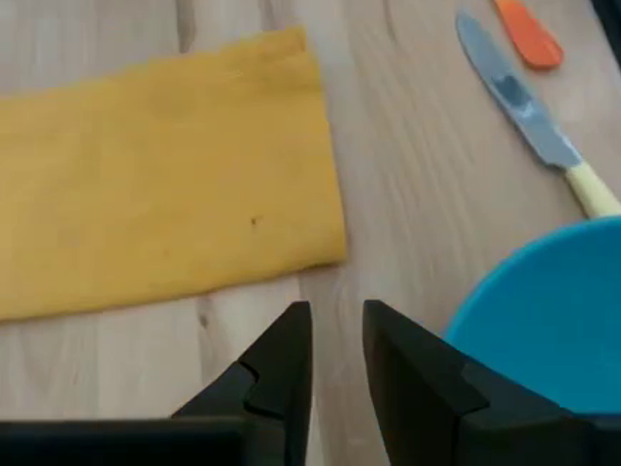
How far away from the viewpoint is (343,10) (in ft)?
0.86

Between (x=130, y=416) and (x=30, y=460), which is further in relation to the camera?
(x=130, y=416)

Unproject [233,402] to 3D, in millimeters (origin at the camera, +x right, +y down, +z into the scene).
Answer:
(-10, 23, 61)

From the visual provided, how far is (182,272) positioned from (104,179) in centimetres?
6.2

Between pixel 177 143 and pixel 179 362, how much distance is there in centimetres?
10.4

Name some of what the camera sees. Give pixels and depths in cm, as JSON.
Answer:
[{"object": "napkin", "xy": [100, 217], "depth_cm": 21.6}]

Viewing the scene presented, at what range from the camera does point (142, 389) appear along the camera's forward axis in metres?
0.20

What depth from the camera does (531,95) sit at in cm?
24.4

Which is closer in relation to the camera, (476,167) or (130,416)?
(130,416)

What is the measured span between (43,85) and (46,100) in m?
0.02

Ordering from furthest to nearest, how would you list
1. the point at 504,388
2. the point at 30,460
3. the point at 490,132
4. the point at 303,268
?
the point at 490,132
the point at 303,268
the point at 504,388
the point at 30,460

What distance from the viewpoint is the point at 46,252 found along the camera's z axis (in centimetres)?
21.1

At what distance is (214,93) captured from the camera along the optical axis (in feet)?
0.76

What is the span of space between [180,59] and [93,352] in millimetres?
155

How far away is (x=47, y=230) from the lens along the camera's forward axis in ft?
0.70

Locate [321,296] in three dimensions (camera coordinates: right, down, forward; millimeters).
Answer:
(5, 29, 214)

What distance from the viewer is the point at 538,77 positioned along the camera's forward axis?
0.25 metres

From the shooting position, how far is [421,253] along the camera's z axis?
0.22m
